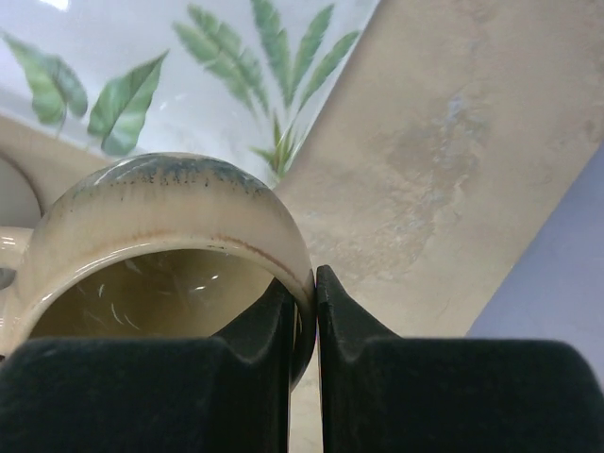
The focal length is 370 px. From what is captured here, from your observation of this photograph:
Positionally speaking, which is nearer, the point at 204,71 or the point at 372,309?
the point at 204,71

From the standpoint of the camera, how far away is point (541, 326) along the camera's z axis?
352 mm

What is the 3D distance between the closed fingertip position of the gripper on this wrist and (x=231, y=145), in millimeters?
146

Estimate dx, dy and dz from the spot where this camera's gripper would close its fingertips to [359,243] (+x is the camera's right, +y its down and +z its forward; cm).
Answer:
(4.5, -0.6, 17.0)

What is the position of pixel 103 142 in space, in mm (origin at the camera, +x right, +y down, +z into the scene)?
(-132, -58, 237)

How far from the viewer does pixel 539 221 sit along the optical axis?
0.35m

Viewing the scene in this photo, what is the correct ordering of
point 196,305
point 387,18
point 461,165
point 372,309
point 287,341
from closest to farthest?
1. point 287,341
2. point 196,305
3. point 387,18
4. point 461,165
5. point 372,309

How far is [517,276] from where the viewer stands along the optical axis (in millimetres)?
389

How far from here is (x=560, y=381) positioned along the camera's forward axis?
0.03 m

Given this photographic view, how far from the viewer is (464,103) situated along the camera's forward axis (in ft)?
0.96

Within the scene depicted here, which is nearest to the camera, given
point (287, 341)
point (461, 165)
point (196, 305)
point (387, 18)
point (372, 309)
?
point (287, 341)

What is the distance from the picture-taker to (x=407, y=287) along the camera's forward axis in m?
0.35

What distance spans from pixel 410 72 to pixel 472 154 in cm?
9.1

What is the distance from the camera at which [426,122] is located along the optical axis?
292mm

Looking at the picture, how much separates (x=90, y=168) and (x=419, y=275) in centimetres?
28.4

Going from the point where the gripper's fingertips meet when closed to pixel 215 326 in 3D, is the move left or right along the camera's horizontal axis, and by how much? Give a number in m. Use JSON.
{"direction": "left", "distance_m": 0.039}

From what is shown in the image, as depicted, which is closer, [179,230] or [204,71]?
[179,230]

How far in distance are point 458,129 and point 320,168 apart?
0.12m

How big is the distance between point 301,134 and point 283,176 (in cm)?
3.1

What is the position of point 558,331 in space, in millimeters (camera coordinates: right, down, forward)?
(230, 92, 336)

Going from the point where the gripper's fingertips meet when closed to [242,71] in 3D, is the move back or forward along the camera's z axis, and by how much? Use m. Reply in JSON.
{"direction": "forward", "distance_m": 0.095}

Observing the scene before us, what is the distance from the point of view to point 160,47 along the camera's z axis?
0.749ft

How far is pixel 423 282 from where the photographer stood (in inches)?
13.84

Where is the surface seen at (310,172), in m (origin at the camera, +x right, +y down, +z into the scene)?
(0.001, -0.046, 0.287)

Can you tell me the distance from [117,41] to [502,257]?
365mm

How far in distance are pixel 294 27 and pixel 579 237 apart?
32.0cm

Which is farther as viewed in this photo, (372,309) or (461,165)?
(372,309)
